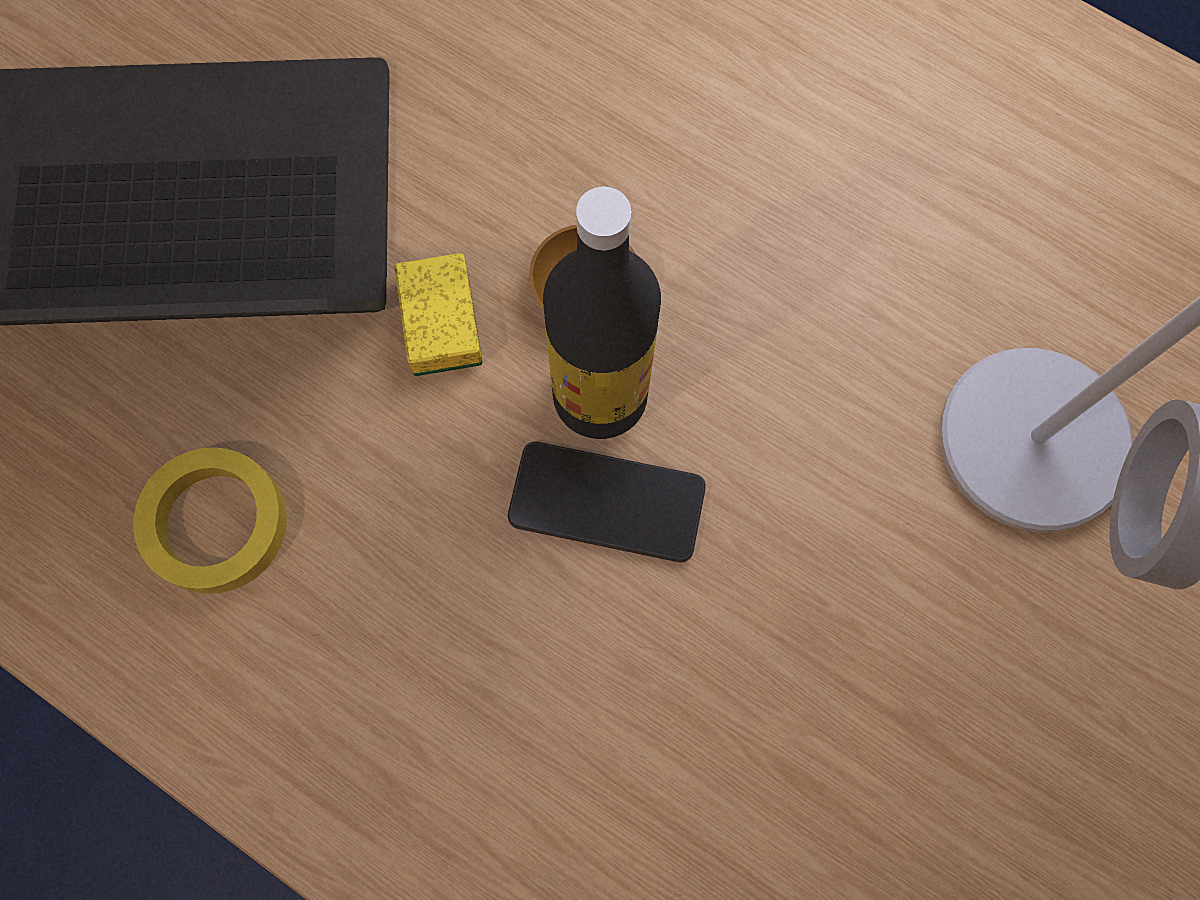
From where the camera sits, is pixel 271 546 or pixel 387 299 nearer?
pixel 271 546

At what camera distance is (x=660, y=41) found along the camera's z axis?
998mm

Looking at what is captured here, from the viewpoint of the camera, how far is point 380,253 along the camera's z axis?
3.035 feet

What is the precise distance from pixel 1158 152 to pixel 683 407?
0.47 metres

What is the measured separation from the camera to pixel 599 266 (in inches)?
25.51

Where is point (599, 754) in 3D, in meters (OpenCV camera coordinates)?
(0.000, 0.222, 0.826)

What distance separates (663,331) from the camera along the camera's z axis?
0.92 metres

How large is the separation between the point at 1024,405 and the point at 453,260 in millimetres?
465

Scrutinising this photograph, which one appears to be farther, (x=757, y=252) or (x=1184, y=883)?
(x=757, y=252)

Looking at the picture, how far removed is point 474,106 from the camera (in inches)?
38.51

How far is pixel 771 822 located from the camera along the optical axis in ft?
2.67

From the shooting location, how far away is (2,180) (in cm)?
94.2

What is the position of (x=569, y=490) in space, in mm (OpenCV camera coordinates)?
(-24, 31, 873)

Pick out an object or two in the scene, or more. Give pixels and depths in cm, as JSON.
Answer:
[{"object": "laptop", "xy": [193, 190], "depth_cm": 93.9}, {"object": "sponge", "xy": [437, 314], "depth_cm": 88.8}]

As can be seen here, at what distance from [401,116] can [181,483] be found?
0.36 m

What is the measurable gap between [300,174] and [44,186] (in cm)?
21.2

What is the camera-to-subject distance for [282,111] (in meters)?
0.96

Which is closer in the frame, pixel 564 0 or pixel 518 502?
pixel 518 502
